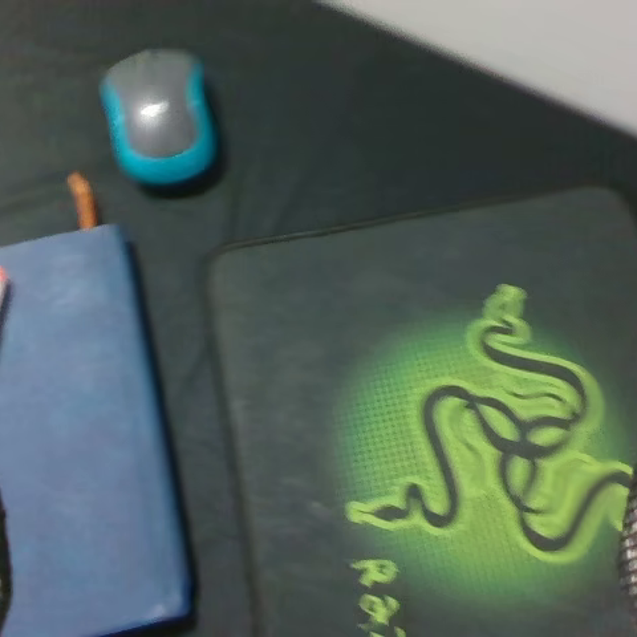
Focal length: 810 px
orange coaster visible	no
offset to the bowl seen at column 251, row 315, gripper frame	can't see any bowl
